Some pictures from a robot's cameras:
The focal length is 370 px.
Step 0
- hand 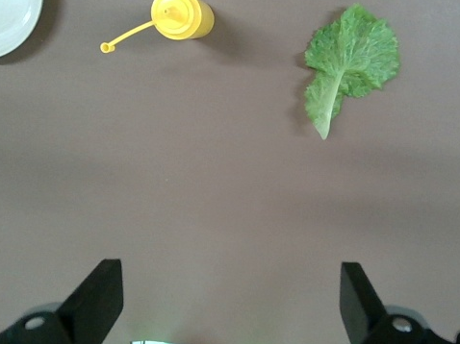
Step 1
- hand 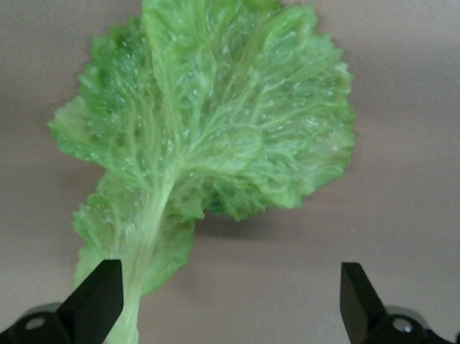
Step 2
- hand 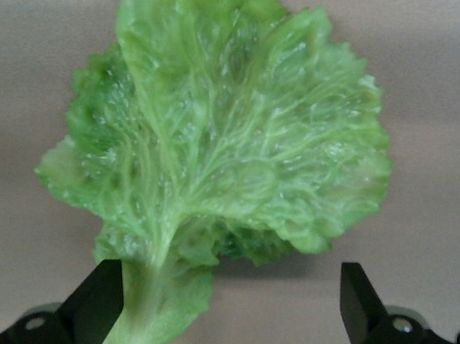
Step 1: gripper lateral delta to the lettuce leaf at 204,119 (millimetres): left: 11
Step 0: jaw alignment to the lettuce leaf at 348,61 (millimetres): right: 130, up: 117
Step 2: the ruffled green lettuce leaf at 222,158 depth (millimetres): 127
